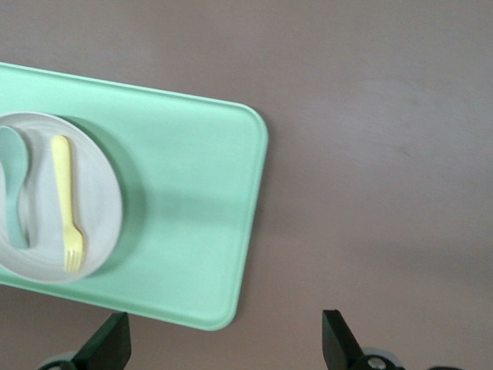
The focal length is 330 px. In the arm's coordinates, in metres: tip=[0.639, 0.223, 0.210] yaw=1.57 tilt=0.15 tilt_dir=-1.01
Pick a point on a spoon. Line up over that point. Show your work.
Spoon: pixel (11, 187)
Going straight down, the gripper lands at: (260, 214)
Offset right in the picture ~ -0.280 m
Offset up in the picture ~ 0.033 m
Picture right, in the arm's axes = (cos(yaw), sin(yaw)) = (cos(1.57), sin(1.57)) = (0.001, 1.000)
Picture up, in the arm's axes = (-sin(yaw), cos(yaw)) = (-1.000, 0.001)
Move = offset right * picture right + offset up * picture up = -0.280 * (0.001, 1.000) + 0.033 * (-1.000, 0.001) = (-0.033, -0.280) m
Target = tip + move = (0.639, 0.223) + (-0.033, -0.280) = (0.606, -0.057) m
Distance to move = sqrt((-0.033)**2 + (-0.280)**2) = 0.282 m
Lined up already (within 0.02 m)? 0.282 >= 0.02, so no
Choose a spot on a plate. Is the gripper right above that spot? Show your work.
Plate: pixel (102, 209)
Going straight down, the gripper lands at: (260, 214)
Offset right in the picture ~ -0.184 m
Offset up in the picture ~ 0.005 m
Picture right, in the arm's axes = (cos(yaw), sin(yaw)) = (cos(1.57), sin(1.57)) = (0.001, 1.000)
Picture up, in the arm's axes = (-sin(yaw), cos(yaw)) = (-1.000, 0.001)
Move = offset right * picture right + offset up * picture up = -0.184 * (0.001, 1.000) + 0.005 * (-1.000, 0.001) = (-0.005, -0.184) m
Target = tip + move = (0.639, 0.223) + (-0.005, -0.184) = (0.634, 0.039) m
Distance to move = sqrt((-0.005)**2 + (-0.184)**2) = 0.184 m
Lined up (within 0.02 m)? 0.184 >= 0.02, so no
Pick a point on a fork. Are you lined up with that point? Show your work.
Fork: pixel (64, 200)
Going straight down, the gripper lands at: (260, 214)
Offset right in the picture ~ -0.226 m
Offset up in the picture ~ 0.016 m
Picture right, in the arm's axes = (cos(yaw), sin(yaw)) = (cos(1.57), sin(1.57)) = (0.001, 1.000)
Picture up, in the arm's axes = (-sin(yaw), cos(yaw)) = (-1.000, 0.001)
Move = offset right * picture right + offset up * picture up = -0.226 * (0.001, 1.000) + 0.016 * (-1.000, 0.001) = (-0.016, -0.226) m
Target = tip + move = (0.639, 0.223) + (-0.016, -0.226) = (0.623, -0.003) m
Distance to move = sqrt((-0.016)**2 + (-0.226)**2) = 0.227 m
Lined up (within 0.02 m)? 0.227 >= 0.02, so no
